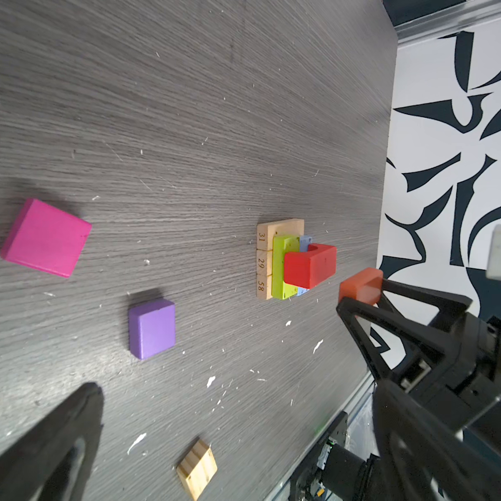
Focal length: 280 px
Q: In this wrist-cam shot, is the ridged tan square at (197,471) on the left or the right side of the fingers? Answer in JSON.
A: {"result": "left"}
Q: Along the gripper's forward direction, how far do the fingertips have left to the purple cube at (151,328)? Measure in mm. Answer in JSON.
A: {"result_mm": 83}
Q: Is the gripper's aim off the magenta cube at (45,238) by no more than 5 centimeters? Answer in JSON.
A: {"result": false}
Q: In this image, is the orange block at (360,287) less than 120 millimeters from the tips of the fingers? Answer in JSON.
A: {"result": false}
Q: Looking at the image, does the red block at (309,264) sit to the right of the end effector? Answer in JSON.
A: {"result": true}
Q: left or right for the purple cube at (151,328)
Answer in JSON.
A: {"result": "left"}
